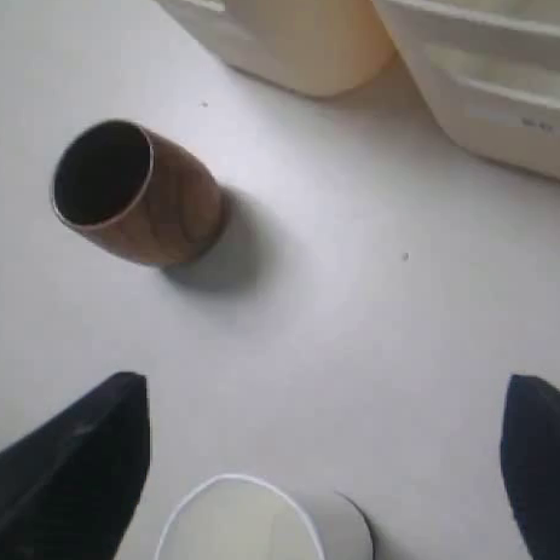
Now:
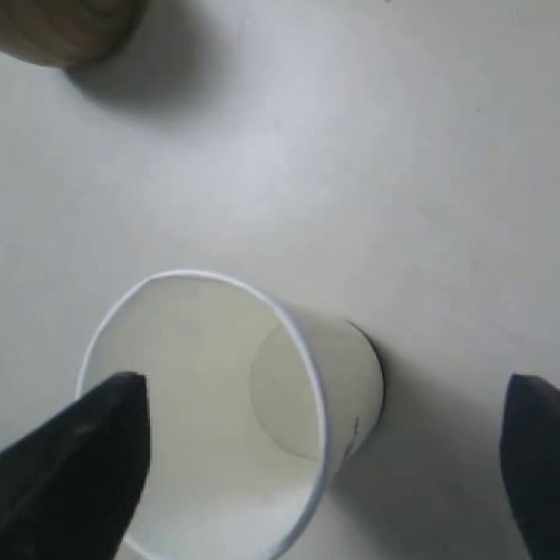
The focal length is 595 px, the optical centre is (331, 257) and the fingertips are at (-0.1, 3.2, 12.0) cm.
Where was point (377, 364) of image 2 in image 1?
[368, 537]
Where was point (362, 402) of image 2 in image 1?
out of view
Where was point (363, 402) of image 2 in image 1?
out of view
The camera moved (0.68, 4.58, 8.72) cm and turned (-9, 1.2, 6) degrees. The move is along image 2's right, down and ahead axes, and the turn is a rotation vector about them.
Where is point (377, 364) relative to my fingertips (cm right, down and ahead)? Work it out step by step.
In image 1: (368, 537)
Lens distortion: small
Corrected for the turn = (368, 537) rotated by (9, -1.2, -6) degrees = (376, 425)
Disparity in y = 425 - 364 = 61 px
Pixels from centre = 425 - 257 = 168 px
Depth = (focal length * move down - pixels from centre * move ahead) / disparity = (595 * 4.58 - 168 * 8.72) / 61 = (2725.1 - 1464.96) / 61 = 1260.14 / 61 = 20.7 cm
Right of the camera = (x - centre x) * depth / focal length = (377 - 331) * 20.7 / 595 = 1.6 cm
Down from the camera = (y - centre y) * depth / focal length = (364 - 257) * 20.7 / 595 = 3.7 cm
Offset = (right, down, depth) - fingertips = (1.6, 3.7, 20.7) - (-0.1, 3.2, 12.0) = (1.7, 0.5, 8.7) cm
Would the fingertips close on that exact spot? no
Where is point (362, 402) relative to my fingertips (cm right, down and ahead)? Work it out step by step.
In image 1: out of view, so can't triangulate
Depth: about 18.0 cm
Right of the camera = (x - centre x) * depth / focal length = (362 - 331) * 18.0 / 595 = 0.9 cm
Down from the camera = (y - centre y) * depth / focal length = (402 - 257) * 18.0 / 595 = 4.4 cm
Offset = (right, down, depth) - fingertips = (0.9, 4.4, 18.0) - (-0.1, 3.2, 12.0) = (1.0, 1.2, 6.0) cm
Would the fingertips close on that exact spot? no
